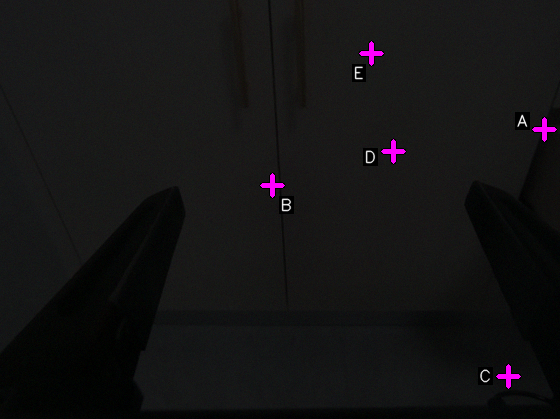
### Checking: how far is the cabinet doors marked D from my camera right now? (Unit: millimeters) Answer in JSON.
{"answer_mm": 579}

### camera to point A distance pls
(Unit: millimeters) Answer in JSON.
{"answer_mm": 560}

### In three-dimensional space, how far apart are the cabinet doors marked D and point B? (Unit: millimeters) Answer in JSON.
{"answer_mm": 199}

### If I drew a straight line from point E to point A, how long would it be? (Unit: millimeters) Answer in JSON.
{"answer_mm": 300}

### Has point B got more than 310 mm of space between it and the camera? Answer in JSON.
{"answer": true}

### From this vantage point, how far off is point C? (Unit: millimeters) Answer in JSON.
{"answer_mm": 747}

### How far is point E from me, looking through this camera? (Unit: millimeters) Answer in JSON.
{"answer_mm": 503}

